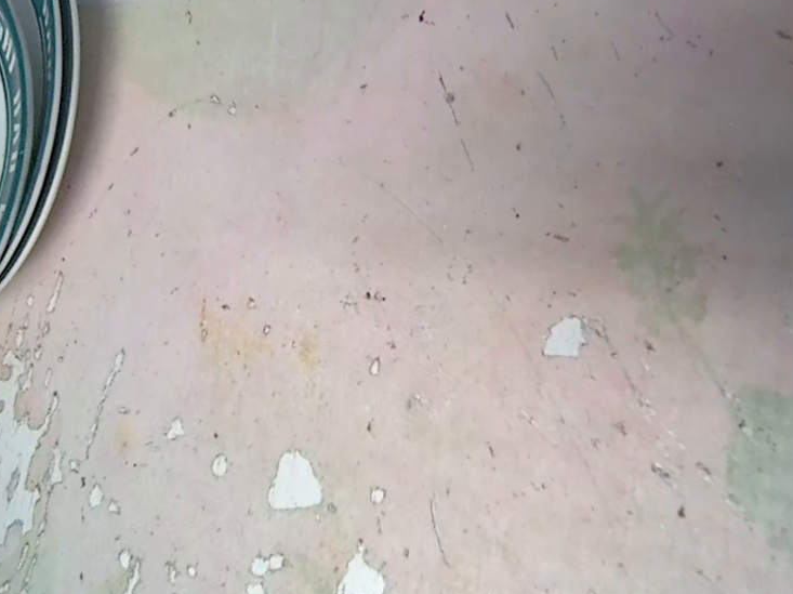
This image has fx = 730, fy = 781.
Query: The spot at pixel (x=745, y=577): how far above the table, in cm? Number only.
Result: 0.0
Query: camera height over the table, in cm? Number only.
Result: 19.4
